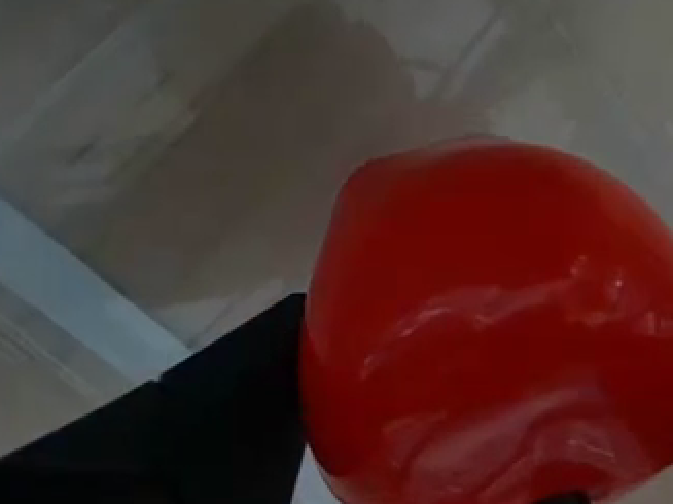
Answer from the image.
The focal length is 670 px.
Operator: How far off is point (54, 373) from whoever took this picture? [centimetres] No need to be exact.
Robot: Close to 14 cm.
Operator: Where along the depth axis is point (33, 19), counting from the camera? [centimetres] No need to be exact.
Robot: It's roughly 12 cm from the lens.
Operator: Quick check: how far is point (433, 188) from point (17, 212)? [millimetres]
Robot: About 81 mm apart.
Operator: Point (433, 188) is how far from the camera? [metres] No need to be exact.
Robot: Roughly 0.08 m.
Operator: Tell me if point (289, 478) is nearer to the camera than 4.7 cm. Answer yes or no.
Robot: No
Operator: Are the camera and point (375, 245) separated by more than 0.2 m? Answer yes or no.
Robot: No
